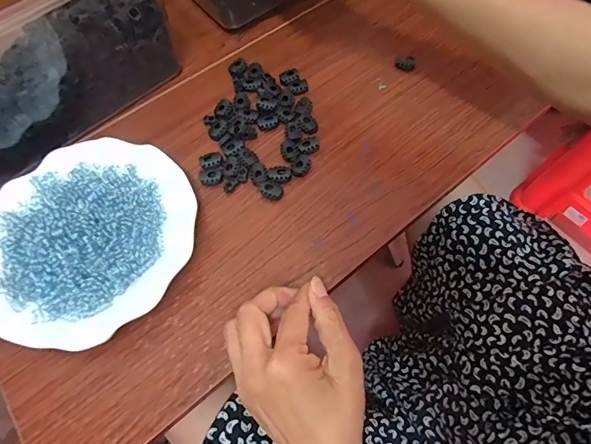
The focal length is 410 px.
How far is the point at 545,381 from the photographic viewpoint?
410 mm

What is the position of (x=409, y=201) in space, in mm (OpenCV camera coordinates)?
(109, -20, 383)

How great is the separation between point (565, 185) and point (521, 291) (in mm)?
450

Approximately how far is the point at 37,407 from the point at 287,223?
0.235 metres

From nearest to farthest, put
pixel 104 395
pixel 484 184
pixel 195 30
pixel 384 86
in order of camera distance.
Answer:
pixel 104 395 → pixel 384 86 → pixel 195 30 → pixel 484 184

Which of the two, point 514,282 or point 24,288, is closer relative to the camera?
point 24,288

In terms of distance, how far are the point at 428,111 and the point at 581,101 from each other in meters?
0.153

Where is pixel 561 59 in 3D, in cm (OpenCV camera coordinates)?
(19.4, -11.9, 27.7)

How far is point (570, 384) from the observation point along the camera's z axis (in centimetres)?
39.5

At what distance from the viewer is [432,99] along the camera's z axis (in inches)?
16.73

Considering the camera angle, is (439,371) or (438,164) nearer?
(438,164)

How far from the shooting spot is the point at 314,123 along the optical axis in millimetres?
421

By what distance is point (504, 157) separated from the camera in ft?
3.365

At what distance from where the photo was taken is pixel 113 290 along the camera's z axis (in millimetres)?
355

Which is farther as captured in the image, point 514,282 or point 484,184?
point 484,184

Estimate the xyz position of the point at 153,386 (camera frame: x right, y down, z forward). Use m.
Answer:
(-0.108, 0.126, 0.344)

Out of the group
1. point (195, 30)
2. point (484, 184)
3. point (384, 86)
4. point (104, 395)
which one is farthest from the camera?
point (484, 184)

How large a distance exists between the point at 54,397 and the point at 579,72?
46.1cm

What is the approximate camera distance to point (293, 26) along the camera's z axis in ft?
1.601

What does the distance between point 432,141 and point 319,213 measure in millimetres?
138

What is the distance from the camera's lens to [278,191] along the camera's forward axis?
393 mm

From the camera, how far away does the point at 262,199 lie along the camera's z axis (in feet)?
1.302

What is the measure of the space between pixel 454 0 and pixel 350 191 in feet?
0.595
